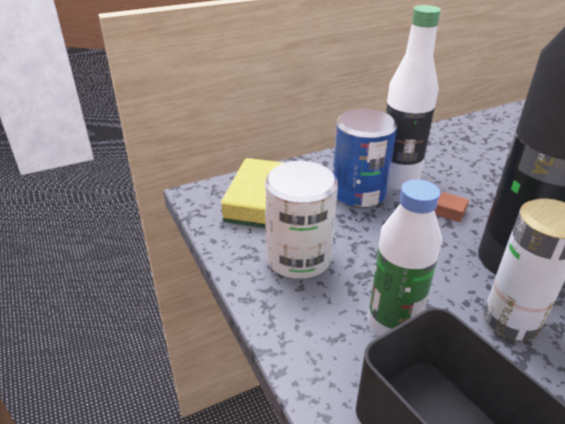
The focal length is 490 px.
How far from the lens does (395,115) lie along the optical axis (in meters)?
0.625

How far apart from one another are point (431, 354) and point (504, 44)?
0.928 meters

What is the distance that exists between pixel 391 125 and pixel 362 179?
0.073 metres

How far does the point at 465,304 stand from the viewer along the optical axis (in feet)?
1.675

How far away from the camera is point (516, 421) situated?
0.380 meters

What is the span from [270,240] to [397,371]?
18.2cm

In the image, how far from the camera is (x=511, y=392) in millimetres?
375

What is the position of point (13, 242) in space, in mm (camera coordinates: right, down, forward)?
(-1049, 118, 1921)

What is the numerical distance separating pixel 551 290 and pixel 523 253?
0.150 ft

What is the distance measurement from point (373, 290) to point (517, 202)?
0.172 meters

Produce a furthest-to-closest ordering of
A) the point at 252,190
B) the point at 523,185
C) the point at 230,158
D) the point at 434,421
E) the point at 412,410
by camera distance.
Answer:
the point at 230,158 > the point at 252,190 > the point at 523,185 > the point at 434,421 > the point at 412,410

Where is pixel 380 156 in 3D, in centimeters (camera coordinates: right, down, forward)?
(11.9, -6.7, 59.9)

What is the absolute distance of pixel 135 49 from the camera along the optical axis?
76.1 centimetres

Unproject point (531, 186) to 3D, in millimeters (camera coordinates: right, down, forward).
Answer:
(238, -25, 473)

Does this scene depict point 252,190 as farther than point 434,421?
Yes

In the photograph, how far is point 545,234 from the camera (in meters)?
0.398

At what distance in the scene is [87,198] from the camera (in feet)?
7.103

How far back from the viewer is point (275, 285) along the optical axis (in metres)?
0.531

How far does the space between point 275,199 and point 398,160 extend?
241mm

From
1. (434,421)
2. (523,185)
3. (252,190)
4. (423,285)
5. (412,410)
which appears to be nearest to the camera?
(412,410)

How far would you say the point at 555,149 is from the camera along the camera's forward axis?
44.2 centimetres
